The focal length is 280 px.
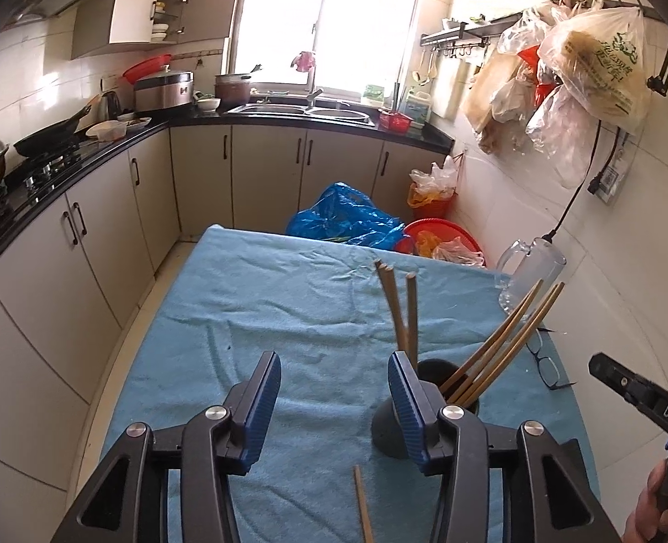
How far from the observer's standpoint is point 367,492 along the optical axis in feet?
0.723

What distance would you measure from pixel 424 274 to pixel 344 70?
1.622m

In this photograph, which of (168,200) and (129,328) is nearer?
(129,328)

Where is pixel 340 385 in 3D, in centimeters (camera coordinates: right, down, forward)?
(0.8, 13.6, 31.7)

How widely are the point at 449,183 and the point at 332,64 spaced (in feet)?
3.762

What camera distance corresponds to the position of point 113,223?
852 millimetres

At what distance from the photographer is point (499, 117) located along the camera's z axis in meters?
0.685

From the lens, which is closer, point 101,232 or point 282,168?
point 101,232

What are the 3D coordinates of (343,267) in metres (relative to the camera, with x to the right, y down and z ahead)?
(0.017, -0.006, 0.487)

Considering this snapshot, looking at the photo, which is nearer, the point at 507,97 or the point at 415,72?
the point at 507,97

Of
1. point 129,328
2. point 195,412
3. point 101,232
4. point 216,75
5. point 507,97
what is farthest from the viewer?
point 216,75

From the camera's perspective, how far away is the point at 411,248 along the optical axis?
2.597 feet

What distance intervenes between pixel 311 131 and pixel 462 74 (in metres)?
0.816

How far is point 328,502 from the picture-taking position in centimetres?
20.8

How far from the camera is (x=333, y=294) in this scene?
43.3 cm

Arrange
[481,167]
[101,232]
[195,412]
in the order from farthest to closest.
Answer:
[481,167], [101,232], [195,412]

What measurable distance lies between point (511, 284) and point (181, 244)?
1699 mm

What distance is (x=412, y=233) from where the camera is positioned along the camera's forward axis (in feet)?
2.992

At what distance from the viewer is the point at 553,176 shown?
22.48 inches

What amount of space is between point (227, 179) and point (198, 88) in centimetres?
78.7

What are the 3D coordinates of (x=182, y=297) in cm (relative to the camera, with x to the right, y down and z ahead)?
(-22.5, 3.6, 37.2)

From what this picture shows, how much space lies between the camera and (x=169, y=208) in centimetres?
134.6

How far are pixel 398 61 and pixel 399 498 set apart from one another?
6.693 feet
